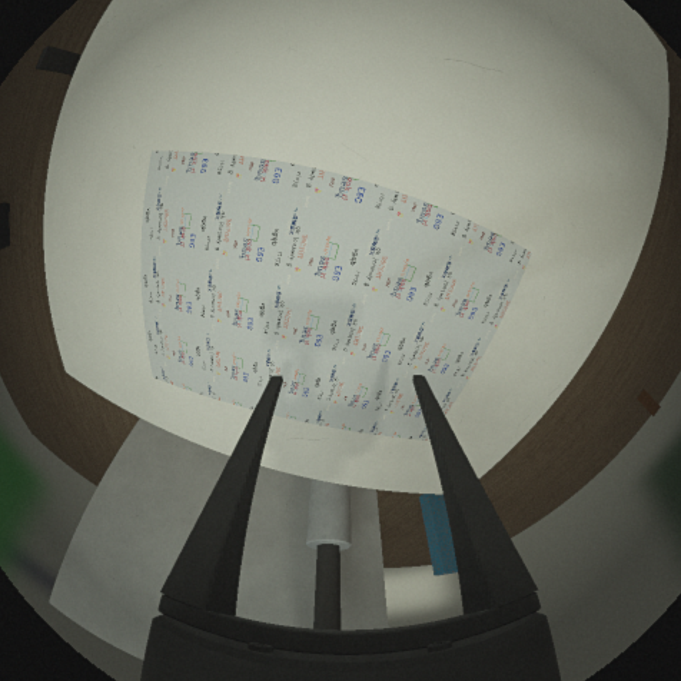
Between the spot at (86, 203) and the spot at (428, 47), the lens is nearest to the spot at (428, 47).
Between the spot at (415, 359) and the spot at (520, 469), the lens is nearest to the spot at (415, 359).
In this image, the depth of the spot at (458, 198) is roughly 14.3 cm.
